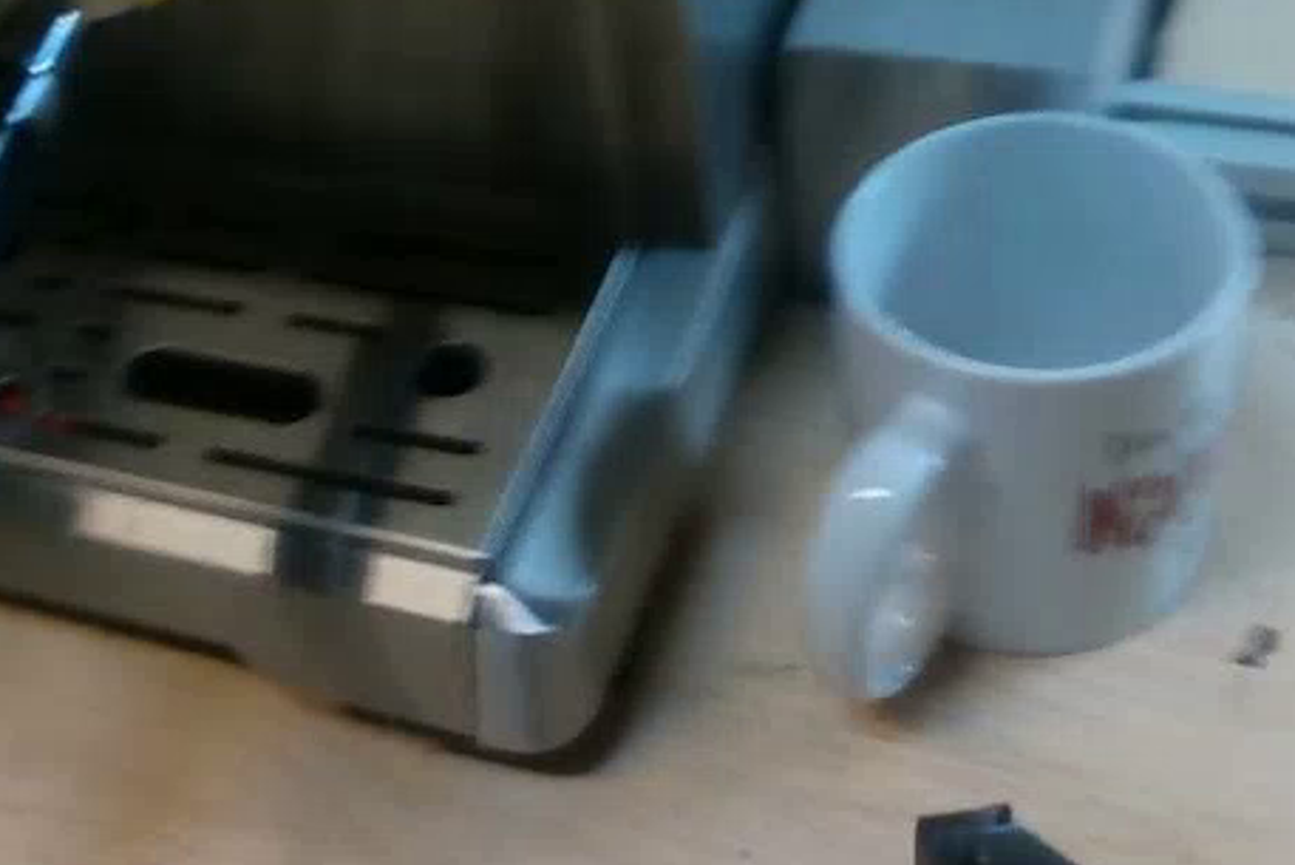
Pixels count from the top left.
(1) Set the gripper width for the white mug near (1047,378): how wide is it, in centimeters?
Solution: Approximately 8.0 centimeters.
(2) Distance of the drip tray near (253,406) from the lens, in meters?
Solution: Approximately 0.436 meters.
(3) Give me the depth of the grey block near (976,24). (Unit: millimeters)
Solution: Approximately 428 millimeters.
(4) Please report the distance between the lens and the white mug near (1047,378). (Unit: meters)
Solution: Approximately 0.339 meters.
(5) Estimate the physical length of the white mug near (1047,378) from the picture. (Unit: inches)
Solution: Approximately 4.8 inches.
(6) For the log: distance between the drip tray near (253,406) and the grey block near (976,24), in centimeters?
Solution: Approximately 20.1 centimeters.
